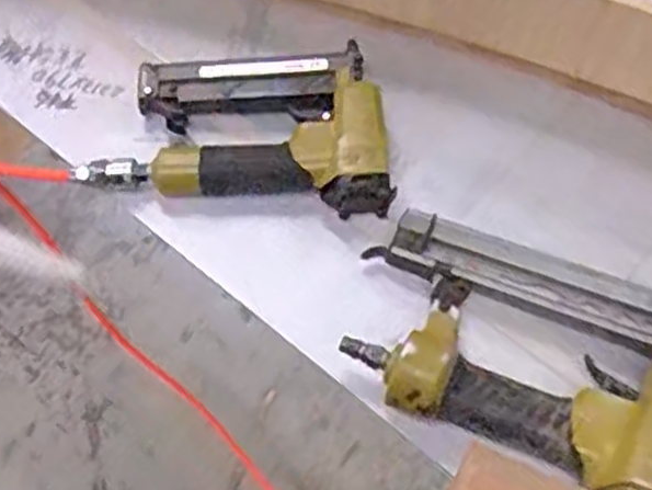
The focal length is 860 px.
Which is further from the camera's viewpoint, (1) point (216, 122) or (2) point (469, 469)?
(1) point (216, 122)

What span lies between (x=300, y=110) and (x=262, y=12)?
0.13 metres

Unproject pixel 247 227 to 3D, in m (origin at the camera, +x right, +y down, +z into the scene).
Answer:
(-0.058, -0.013, 0.629)

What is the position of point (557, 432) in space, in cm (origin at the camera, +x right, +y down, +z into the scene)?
(13.6, 11.0, 51.8)

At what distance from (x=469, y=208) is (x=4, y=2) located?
44.4 cm

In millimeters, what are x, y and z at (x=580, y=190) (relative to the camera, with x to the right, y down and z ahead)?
(193, -42, 668)

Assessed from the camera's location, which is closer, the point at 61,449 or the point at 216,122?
the point at 216,122

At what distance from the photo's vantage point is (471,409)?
1.727ft

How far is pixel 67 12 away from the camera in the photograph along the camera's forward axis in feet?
2.38

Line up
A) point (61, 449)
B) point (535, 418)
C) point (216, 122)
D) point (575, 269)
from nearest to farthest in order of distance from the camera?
point (535, 418) → point (575, 269) → point (216, 122) → point (61, 449)

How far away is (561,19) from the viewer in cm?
65.6

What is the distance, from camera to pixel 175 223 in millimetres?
627

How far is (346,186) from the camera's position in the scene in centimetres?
61.4

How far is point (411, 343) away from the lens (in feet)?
1.76

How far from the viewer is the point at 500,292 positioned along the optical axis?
59.0 centimetres

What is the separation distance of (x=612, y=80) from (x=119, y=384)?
988 millimetres

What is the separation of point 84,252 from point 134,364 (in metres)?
0.29

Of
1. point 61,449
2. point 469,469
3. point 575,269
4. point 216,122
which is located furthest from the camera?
point 61,449

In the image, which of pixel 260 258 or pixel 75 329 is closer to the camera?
pixel 260 258

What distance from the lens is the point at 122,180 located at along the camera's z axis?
628mm

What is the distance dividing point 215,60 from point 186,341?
891mm

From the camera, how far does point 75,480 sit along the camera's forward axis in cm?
135.2

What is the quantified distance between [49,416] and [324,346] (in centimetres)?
95.1
